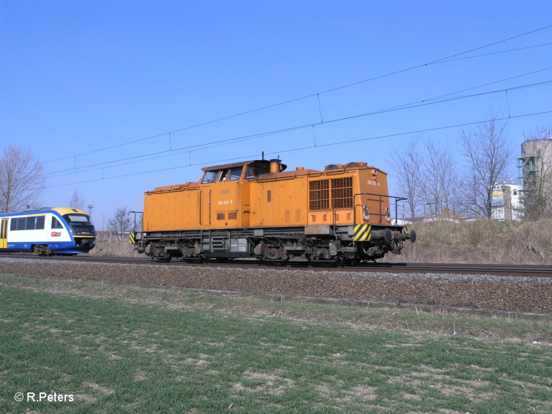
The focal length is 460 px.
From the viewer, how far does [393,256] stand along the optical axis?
2148 centimetres

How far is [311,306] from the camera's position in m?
9.19

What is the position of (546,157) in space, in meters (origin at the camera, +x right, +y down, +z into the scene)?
(30.60, -5.57, 51.41)

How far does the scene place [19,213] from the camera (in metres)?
30.9

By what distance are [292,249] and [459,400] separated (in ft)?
37.9

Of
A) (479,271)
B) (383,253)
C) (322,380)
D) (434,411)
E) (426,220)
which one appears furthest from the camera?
(426,220)

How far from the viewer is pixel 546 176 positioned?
2620cm

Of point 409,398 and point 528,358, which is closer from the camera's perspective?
point 409,398

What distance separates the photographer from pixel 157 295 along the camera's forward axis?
37.1ft

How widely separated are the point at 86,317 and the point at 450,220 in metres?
20.9

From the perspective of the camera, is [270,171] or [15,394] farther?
[270,171]

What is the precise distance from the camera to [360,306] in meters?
8.92

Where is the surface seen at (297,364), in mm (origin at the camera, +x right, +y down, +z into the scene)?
(258, 1862, 5375)

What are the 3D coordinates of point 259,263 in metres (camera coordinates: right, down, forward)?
(-0.64, 2.16, 17.25)

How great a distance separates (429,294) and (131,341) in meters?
5.64

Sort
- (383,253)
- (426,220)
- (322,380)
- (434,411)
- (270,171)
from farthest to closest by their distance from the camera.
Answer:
1. (426,220)
2. (270,171)
3. (383,253)
4. (322,380)
5. (434,411)

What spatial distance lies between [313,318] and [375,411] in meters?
4.50

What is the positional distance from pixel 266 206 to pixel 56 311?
9036 millimetres

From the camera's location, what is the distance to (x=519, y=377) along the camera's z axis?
16.0 ft

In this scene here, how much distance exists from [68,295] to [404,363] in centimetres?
941

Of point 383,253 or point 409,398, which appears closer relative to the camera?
point 409,398

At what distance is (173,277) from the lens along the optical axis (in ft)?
43.8

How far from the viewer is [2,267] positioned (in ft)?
61.5
